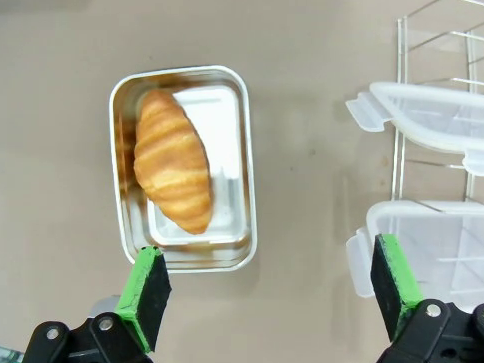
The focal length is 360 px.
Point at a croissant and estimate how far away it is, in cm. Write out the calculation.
Pixel: (170, 158)
Edge pixels: (160, 90), (179, 226)
Size in pixels = sqrt((179 - 160)^2 + (226 - 90)^2) = 137 px
Real size: about 13.4 cm
Depth = focal length * real size / size in pixels = 360 * 13.4 / 137 = 35.2 cm
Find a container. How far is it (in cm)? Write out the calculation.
Pixel: (210, 93)
Edge pixels: (113, 175), (252, 166)
Size in pixels = sqrt((252 - 113)^2 + (175 - 166)^2) = 139 px
Real size: about 13.4 cm
Depth = focal length * real size / size in pixels = 360 * 13.4 / 139 = 34.7 cm
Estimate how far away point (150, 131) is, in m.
0.331
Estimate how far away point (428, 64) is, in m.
0.359
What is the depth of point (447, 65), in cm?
35.9
